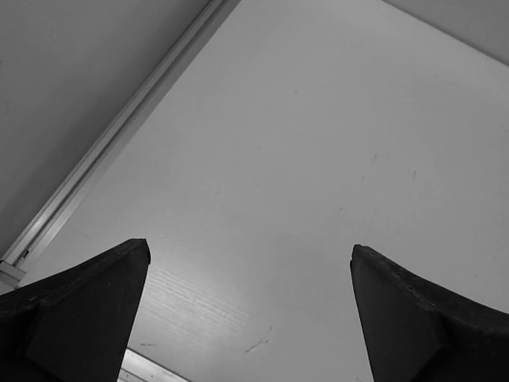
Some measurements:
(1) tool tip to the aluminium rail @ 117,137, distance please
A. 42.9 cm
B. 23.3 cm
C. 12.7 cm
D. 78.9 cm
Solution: A
